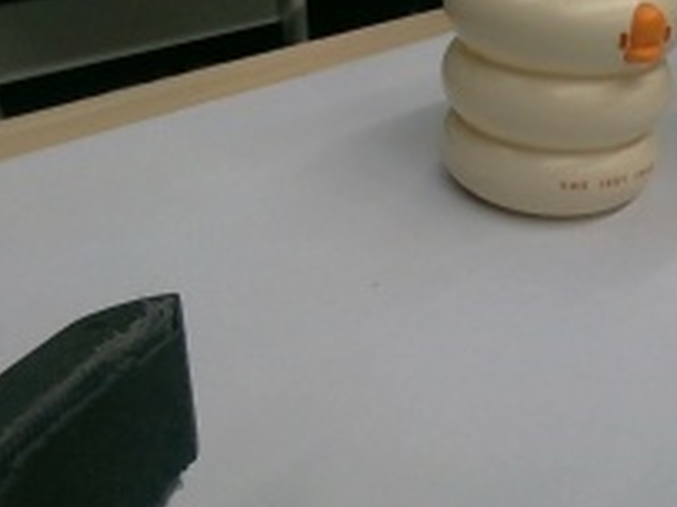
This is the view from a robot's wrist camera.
Report the depth value at point (201, 148). I'd say 39 cm.
Not the pixel distance, the real one: how far is point (201, 148) from point (458, 151)? The distance is about 14 cm.
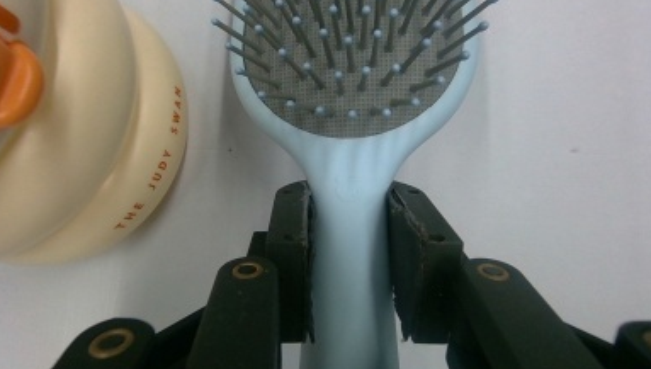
Report the depth value at point (182, 334). I'd say 6 cm.
Not the pixel distance, the real one: how far is point (198, 128) from point (182, 334)? The distance is about 10 cm.
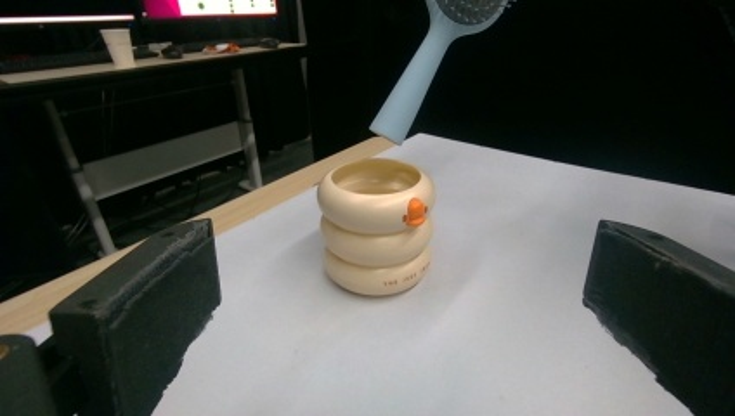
Report the depth value at point (279, 399). I'd say 25 cm.
Not the pixel distance, the real one: how far is point (172, 99) from point (448, 35)? The distance is about 165 cm.
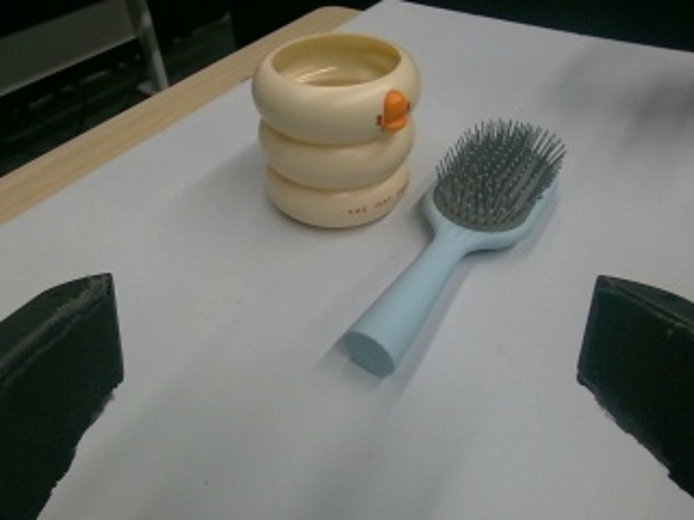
Report the depth value at point (504, 274). I'd say 30 cm.
Not the pixel distance, the real one: how far is point (202, 462) from point (384, 44)? The distance is about 26 cm.
